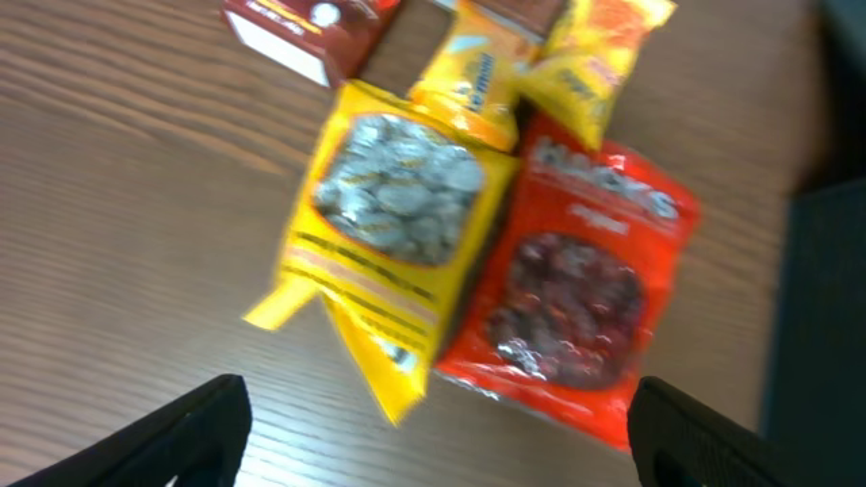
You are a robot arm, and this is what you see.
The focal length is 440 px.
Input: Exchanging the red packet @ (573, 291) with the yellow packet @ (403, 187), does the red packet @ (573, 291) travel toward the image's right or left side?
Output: left
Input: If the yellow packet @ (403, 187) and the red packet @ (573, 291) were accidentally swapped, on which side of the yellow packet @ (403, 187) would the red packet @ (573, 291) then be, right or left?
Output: left
